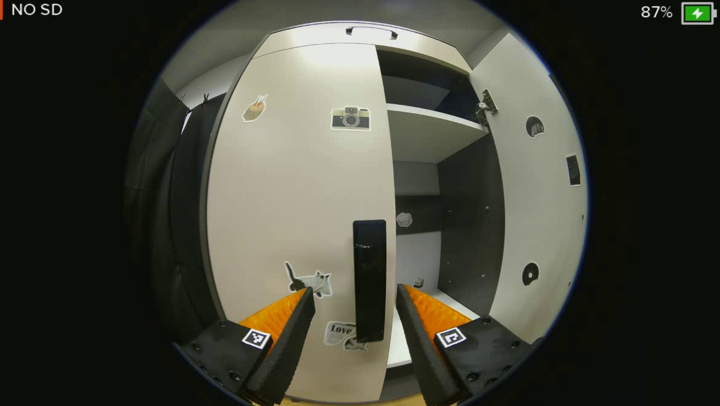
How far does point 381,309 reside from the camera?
161 millimetres

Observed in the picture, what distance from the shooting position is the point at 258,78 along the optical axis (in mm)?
196

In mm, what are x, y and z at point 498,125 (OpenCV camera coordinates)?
(252, -159, 256)

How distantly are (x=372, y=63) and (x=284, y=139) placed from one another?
0.541 ft

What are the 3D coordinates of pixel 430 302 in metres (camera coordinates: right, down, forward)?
(0.048, 0.076, 0.108)

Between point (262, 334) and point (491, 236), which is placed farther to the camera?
point (491, 236)

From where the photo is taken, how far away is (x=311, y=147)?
19.1cm

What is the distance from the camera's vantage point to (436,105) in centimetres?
43.8

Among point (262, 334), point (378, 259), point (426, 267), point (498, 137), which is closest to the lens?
point (262, 334)

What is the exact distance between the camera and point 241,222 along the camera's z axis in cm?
18.6

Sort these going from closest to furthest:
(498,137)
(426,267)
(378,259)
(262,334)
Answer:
1. (262,334)
2. (378,259)
3. (498,137)
4. (426,267)

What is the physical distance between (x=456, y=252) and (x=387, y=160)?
37.8cm

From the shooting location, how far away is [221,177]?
0.609ft

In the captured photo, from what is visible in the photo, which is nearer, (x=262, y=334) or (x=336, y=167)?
(x=262, y=334)

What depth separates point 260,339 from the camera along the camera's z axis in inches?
2.39

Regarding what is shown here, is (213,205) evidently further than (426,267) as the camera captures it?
No

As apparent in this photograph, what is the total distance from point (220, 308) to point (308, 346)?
134 mm

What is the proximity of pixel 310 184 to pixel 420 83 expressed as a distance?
0.390m

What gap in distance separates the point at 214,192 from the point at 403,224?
0.448 m

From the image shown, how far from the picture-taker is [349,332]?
0.182 m

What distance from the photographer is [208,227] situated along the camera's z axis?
0.588 ft

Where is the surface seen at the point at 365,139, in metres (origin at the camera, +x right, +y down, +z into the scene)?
(0.006, -0.074, 0.189)

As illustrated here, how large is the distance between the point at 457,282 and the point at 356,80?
1.719 ft
